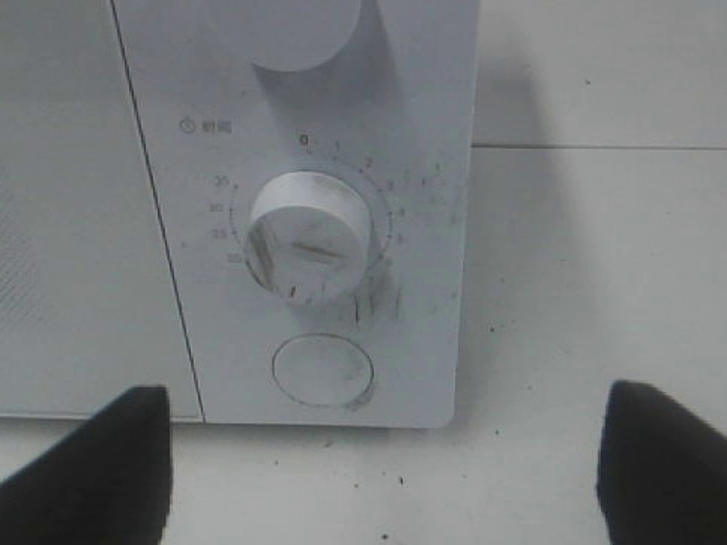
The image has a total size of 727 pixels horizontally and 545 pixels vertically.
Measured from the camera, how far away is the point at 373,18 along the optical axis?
0.188 meters

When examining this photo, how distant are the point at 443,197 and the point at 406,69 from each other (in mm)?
42

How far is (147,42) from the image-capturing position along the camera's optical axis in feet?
0.646

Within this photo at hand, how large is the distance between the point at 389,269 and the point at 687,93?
416 mm

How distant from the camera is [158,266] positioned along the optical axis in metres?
0.244

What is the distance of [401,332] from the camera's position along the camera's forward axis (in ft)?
0.835

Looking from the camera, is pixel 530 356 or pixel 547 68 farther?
pixel 547 68

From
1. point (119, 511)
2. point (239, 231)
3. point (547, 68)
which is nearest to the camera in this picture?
point (119, 511)

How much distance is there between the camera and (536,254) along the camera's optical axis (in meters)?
0.401

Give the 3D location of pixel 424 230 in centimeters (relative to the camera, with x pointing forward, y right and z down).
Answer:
(22.8, 1.9, -1.3)

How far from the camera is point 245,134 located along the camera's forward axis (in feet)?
0.694

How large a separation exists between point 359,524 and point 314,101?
0.155 metres

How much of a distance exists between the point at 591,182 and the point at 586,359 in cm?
16.1

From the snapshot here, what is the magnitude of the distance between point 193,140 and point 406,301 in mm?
84

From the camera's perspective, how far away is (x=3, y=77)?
0.208 m

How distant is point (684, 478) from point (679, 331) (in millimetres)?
280

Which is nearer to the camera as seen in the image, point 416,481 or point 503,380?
point 416,481

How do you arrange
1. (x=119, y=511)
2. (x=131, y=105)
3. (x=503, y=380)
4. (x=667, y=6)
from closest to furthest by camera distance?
1. (x=119, y=511)
2. (x=131, y=105)
3. (x=503, y=380)
4. (x=667, y=6)

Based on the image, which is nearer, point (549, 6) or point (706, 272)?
point (706, 272)

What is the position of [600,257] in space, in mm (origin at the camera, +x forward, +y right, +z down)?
(399, 127, -8)

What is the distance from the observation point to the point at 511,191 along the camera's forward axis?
1.489ft

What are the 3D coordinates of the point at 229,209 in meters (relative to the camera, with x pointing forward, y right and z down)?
(0.228, -0.041, -0.019)

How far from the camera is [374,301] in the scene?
246 millimetres
